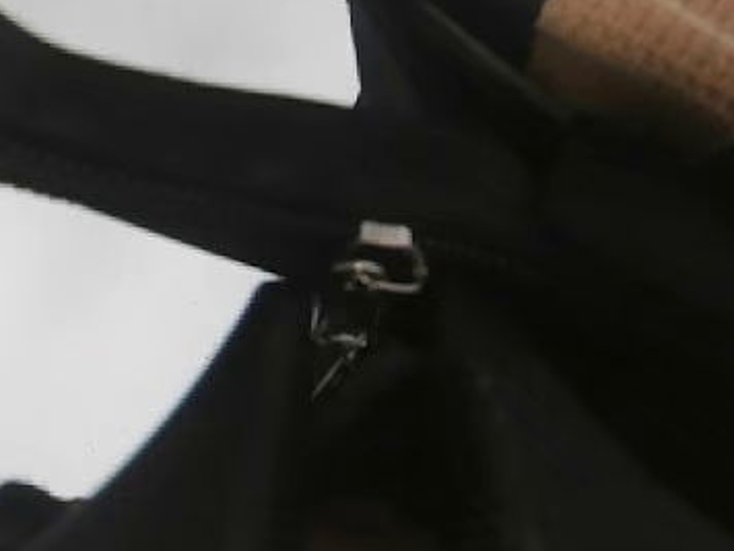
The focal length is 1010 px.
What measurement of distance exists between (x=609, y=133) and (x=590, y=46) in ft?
0.044

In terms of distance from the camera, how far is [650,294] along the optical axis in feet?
0.382

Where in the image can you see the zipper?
(361,285)

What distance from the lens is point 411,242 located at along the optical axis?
0.368 ft

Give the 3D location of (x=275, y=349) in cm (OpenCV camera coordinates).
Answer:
(-0.9, 0.7, 10.0)

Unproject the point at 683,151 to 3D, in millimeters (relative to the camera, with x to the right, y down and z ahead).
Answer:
(38, -15, 119)

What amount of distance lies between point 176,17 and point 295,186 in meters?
0.217

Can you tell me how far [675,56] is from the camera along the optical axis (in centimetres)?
10.9

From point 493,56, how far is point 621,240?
0.027 metres

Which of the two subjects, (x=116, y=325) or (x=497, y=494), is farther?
(x=116, y=325)

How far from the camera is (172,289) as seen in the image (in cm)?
30.6

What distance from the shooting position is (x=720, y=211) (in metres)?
0.121

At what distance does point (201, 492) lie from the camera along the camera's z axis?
7.9 cm

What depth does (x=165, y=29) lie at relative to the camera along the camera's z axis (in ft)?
1.007

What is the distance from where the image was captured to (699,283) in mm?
116

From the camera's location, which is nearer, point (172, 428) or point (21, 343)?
point (172, 428)

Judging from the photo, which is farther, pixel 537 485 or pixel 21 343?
pixel 21 343

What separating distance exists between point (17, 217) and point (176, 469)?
254 millimetres
